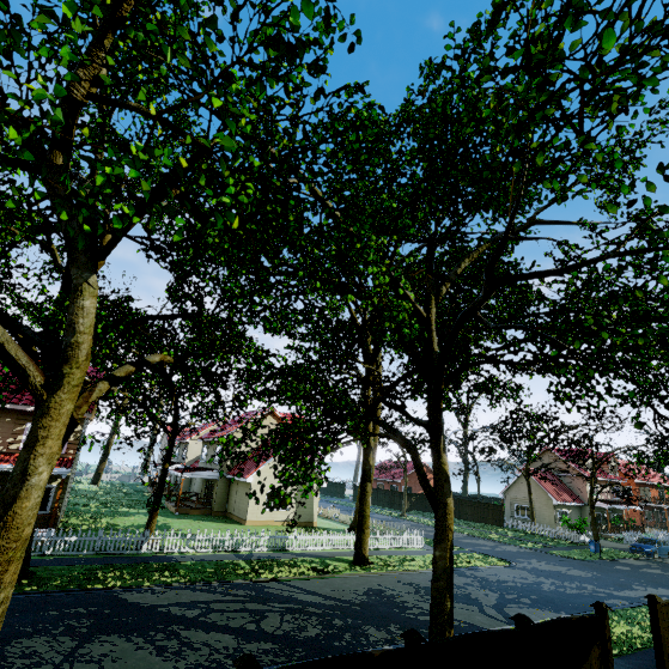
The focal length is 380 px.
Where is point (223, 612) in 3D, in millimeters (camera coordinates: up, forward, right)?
(-9121, 11965, -3651)

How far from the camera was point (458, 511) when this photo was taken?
46.5m

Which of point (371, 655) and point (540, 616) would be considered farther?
point (540, 616)

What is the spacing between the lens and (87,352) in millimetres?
6779

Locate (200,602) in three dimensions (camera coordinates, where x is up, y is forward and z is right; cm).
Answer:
(-927, 1259, -463)

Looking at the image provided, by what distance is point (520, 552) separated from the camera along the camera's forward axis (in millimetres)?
28678

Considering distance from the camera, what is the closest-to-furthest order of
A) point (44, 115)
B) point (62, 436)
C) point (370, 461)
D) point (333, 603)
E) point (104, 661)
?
point (44, 115) < point (62, 436) < point (104, 661) < point (333, 603) < point (370, 461)

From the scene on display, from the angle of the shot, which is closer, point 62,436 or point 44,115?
point 44,115

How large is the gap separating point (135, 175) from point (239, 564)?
18964 mm

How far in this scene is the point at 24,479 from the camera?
5.73 meters

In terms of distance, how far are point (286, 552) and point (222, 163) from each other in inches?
871

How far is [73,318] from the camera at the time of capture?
6.69 meters

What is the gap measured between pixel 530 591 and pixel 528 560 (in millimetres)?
9015

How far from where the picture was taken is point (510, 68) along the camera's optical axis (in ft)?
14.5

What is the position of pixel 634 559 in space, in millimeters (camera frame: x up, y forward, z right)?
(-18135, 30724, 24044)

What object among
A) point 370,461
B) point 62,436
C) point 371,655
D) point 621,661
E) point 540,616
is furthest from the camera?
point 370,461

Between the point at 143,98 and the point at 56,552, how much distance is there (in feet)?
64.8

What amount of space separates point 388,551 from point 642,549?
2401 cm

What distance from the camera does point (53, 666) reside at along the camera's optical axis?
317 inches

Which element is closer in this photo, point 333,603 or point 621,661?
point 621,661

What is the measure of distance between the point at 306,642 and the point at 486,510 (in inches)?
1553

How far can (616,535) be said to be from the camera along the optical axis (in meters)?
41.3

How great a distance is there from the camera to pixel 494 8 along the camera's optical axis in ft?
11.1
